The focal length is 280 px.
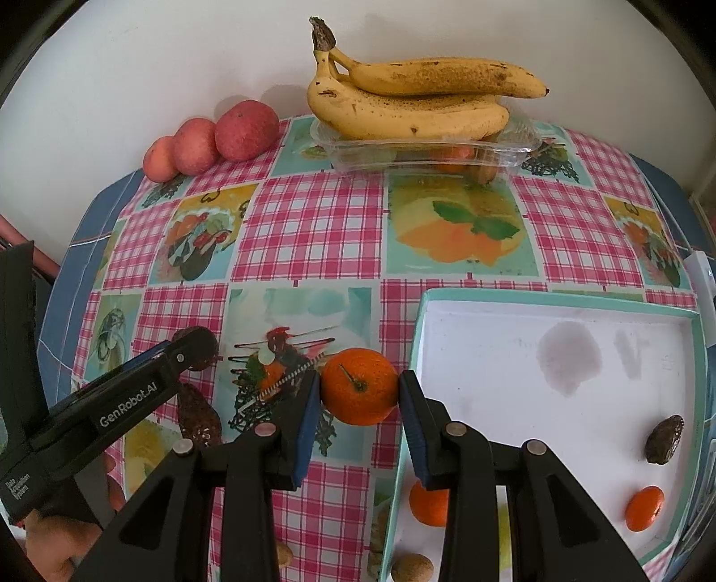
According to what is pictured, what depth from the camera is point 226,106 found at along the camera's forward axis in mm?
281

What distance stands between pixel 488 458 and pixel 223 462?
7.6 centimetres

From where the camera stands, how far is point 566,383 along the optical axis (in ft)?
0.457

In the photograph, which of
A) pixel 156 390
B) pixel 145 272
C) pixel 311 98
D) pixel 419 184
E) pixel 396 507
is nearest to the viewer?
pixel 156 390

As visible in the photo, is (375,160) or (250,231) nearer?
(375,160)

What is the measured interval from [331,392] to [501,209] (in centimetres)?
19.3

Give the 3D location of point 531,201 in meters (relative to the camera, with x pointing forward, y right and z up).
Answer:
(0.195, 0.155, 0.094)

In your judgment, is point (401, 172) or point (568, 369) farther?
point (401, 172)

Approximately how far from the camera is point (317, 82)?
160 mm

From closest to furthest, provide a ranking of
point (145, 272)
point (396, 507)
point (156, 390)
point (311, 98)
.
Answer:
point (156, 390) < point (396, 507) < point (311, 98) < point (145, 272)

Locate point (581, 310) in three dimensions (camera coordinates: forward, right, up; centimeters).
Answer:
(14.6, 15.8, -0.2)

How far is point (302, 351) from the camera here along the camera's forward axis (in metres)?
0.183

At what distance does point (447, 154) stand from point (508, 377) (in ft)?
0.531

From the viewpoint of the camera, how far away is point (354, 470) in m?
0.150

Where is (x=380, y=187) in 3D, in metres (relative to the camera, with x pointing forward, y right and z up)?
(0.223, 0.021, 0.104)

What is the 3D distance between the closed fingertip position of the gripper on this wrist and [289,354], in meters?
0.072

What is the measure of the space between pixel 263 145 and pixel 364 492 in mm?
341

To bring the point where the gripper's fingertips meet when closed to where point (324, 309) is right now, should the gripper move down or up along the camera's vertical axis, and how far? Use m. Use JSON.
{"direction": "up", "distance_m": 0.036}

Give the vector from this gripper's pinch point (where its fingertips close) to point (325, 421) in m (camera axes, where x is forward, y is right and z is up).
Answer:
(0.036, -0.021, -0.036)

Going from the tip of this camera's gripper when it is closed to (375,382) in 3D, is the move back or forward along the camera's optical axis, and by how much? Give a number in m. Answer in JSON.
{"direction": "back", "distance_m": 0.018}

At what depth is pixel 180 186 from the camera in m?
0.288

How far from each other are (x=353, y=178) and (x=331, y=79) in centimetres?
9.7

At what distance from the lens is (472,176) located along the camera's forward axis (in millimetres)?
203

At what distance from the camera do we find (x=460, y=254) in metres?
0.183

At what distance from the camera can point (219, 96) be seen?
264 millimetres

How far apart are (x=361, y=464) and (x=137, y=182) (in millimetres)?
544
